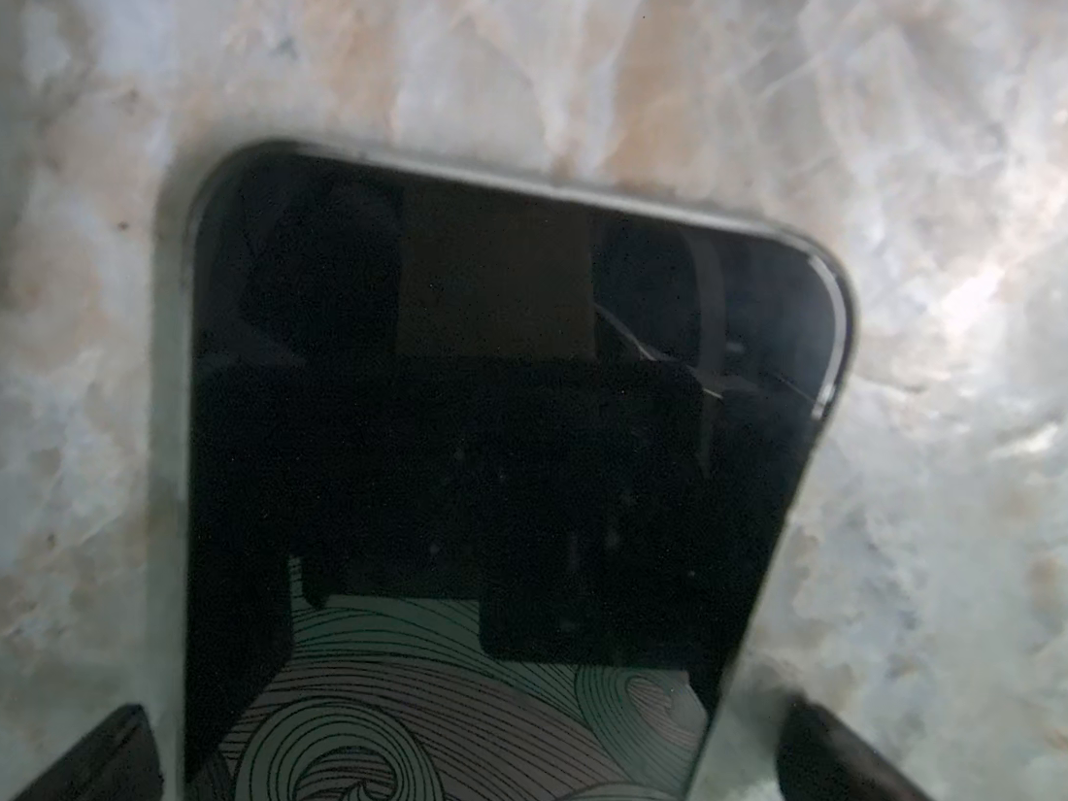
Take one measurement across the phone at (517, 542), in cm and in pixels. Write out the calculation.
True size: about 7.4 cm
Edges: (190, 532), (773, 550)
Size in pixels = sqrt((773 - 190)^2 + (550 - 532)^2) = 583 px
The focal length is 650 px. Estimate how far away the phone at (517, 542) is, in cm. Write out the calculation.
Distance = focal length * true size / size in pixels = 650 * 7.4 / 583 = 8.3 cm
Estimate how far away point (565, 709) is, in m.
0.092
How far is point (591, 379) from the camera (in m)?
0.076
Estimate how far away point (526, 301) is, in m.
0.073
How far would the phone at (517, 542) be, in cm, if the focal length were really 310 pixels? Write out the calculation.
Distance = focal length * true size / size in pixels = 310 * 7.4 / 583 = 3.9 cm
